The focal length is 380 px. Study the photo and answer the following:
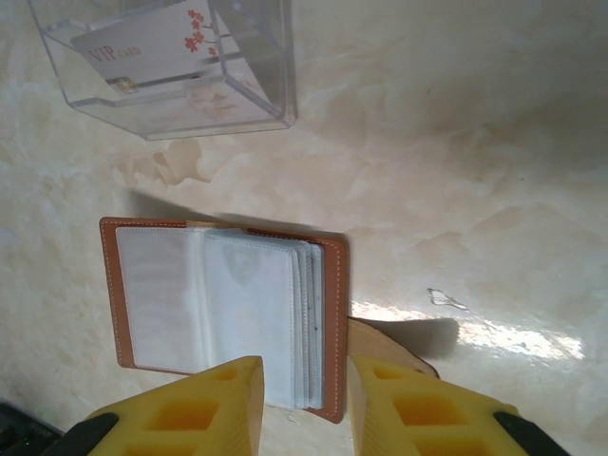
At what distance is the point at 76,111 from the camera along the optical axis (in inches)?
10.02

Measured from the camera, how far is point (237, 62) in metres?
0.185

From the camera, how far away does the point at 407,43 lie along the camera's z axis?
14.7 centimetres

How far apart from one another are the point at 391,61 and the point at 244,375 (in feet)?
0.434

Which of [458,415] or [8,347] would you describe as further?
[8,347]

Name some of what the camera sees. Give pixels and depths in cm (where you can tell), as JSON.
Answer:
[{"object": "card holder", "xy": [228, 313], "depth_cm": 21.2}, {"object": "marble-look table", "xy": [456, 142], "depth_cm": 14.7}, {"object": "clear tray", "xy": [256, 57]}]

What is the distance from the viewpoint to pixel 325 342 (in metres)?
0.193

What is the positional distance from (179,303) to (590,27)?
23.0 cm

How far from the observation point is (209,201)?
21.6cm

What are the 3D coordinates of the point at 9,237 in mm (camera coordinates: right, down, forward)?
(-275, 5, 345)

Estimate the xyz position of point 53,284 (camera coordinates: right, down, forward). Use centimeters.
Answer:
(-22.1, 4.6, 32.7)

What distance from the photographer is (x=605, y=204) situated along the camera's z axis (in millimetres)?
129

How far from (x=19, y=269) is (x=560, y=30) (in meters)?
0.435

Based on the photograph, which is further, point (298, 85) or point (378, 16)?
point (298, 85)

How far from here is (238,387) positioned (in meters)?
0.073

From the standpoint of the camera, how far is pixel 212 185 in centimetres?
21.2

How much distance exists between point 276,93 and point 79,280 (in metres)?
0.238

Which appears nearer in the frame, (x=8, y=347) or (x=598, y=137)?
(x=598, y=137)
